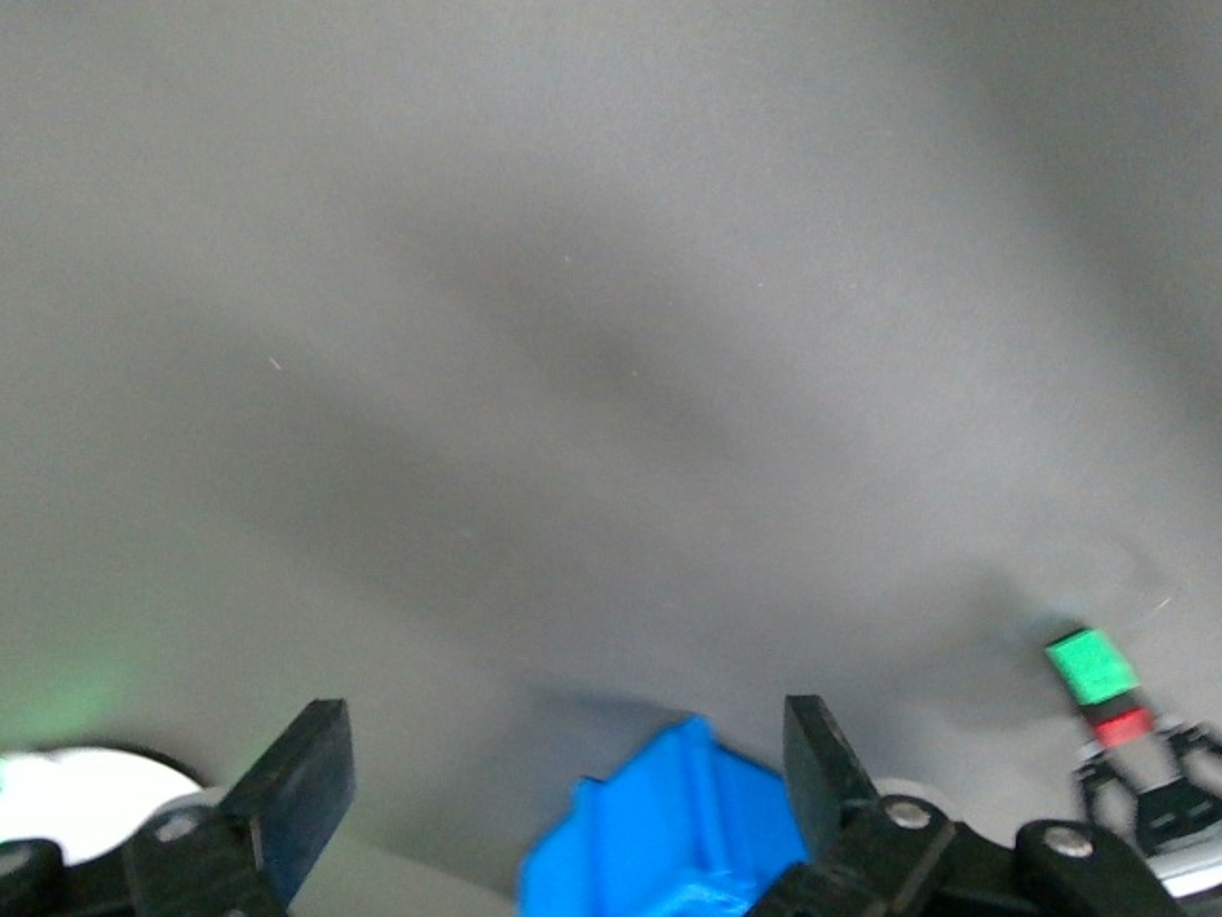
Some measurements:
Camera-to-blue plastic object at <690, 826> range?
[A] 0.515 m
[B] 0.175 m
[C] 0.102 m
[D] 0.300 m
[A] 0.515 m
